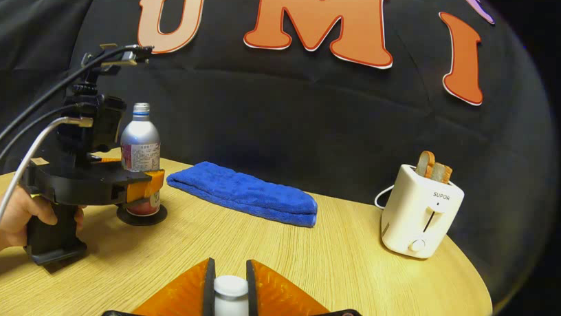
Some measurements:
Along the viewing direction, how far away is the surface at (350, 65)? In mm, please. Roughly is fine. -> 488 mm.
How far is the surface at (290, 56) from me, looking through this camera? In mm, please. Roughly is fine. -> 506 mm.
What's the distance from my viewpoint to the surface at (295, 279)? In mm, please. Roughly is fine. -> 260 mm.
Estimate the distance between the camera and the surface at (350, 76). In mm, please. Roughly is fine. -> 498 mm.
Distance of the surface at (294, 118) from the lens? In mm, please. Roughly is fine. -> 560 mm.
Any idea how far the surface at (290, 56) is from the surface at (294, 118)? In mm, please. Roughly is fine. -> 181 mm.
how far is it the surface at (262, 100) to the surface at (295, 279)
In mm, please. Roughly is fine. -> 465 mm.
